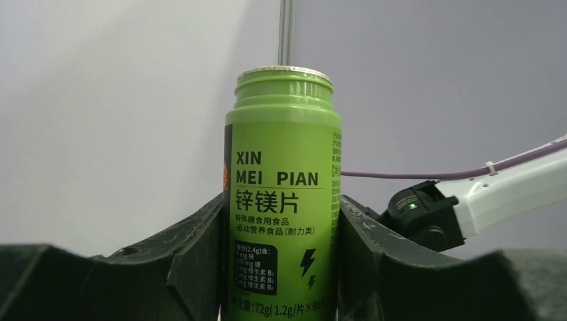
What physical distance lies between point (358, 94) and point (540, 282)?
858 millimetres

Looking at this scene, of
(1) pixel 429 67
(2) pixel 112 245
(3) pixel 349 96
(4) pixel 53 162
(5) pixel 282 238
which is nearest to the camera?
(5) pixel 282 238

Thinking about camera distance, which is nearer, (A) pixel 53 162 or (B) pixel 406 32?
(A) pixel 53 162

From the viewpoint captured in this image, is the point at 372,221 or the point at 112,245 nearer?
the point at 372,221

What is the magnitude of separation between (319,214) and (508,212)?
320mm

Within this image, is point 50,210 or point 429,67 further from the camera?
point 429,67

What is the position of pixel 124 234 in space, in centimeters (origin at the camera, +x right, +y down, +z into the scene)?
(-38.3, 16.9, 68.1)

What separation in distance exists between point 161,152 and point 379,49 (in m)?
0.630

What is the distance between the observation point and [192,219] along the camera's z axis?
0.345ft

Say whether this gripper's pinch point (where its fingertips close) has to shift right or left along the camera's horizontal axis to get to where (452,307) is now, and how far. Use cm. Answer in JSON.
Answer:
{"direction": "right", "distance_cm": 2.9}

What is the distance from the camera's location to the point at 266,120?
0.100m

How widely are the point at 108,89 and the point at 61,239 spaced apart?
0.318 meters

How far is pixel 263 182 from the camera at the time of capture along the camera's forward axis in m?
0.100

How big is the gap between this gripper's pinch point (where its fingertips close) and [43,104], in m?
0.571

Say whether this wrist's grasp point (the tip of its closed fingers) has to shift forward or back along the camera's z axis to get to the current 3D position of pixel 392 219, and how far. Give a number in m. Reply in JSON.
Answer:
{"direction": "forward", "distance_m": 0.207}

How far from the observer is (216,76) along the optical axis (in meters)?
0.776

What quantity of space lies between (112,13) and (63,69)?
0.145 meters

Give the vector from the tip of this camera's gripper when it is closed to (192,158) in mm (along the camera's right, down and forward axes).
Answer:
(-249, -32, 634)

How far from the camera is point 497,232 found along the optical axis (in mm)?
708

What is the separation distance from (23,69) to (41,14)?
100mm

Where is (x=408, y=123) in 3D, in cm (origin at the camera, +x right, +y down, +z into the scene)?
(33.4, -10.8, 77.3)

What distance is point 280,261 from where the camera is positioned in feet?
0.323

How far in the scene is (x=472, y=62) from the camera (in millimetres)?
657

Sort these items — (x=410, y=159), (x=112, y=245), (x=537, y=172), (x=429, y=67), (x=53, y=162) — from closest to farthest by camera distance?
(x=537, y=172) < (x=53, y=162) < (x=112, y=245) < (x=429, y=67) < (x=410, y=159)

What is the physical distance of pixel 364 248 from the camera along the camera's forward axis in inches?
3.26

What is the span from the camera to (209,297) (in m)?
0.103

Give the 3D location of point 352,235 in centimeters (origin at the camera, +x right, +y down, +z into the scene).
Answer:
(2.3, 2.4, 9.7)
